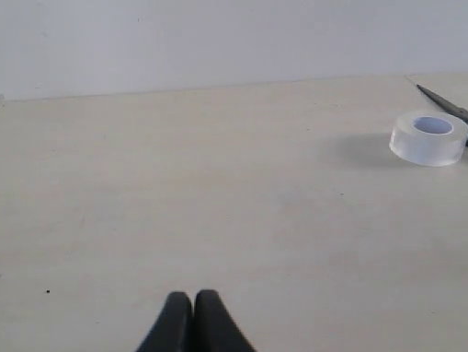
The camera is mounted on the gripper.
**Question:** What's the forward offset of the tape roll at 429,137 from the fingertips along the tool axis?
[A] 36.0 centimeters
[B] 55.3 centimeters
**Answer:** [A]

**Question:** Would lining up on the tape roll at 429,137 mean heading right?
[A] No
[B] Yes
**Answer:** [B]

